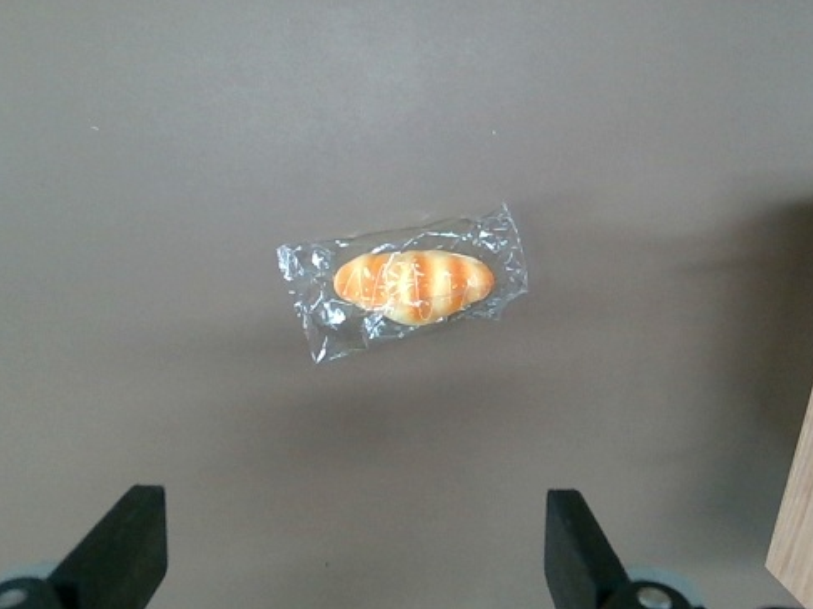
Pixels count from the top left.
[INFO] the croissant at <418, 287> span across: 2.4 in.
